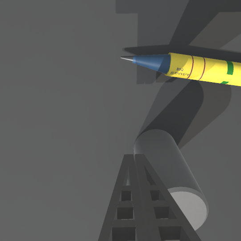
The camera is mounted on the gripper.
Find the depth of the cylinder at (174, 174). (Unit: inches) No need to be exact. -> approximately 5 in
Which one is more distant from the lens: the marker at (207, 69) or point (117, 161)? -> point (117, 161)
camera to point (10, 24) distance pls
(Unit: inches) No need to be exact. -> approximately 5 in
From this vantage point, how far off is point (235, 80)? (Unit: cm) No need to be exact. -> approximately 14 cm
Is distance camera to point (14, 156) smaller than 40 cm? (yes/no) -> yes
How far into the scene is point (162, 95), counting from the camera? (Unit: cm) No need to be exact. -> approximately 16 cm
